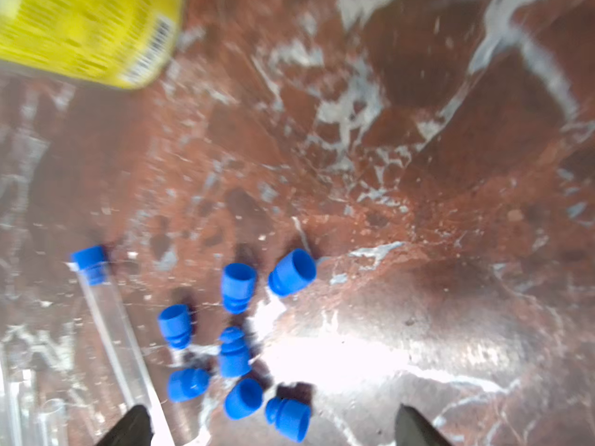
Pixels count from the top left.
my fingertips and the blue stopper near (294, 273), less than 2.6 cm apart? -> no
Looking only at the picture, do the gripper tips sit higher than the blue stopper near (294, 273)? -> no
